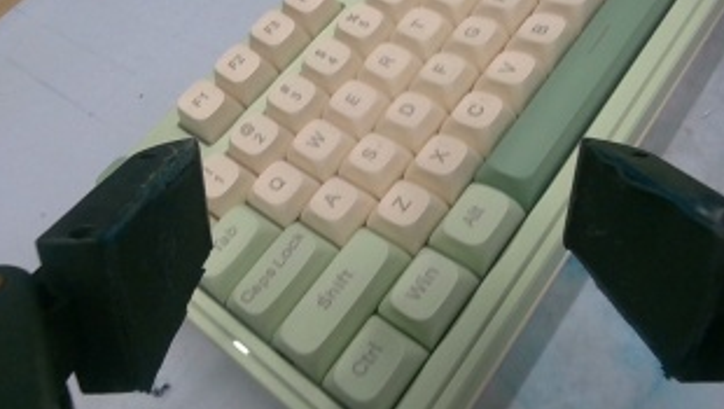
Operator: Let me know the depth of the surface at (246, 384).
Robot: 15.9 cm from the camera.
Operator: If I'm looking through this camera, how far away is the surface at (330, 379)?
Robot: Around 12.5 cm.
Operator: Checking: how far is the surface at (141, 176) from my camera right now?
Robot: Its depth is about 8.8 cm.
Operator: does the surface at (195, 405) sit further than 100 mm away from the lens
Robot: yes
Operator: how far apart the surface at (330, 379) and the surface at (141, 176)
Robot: Close to 6.8 cm.
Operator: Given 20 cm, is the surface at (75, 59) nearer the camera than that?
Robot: no
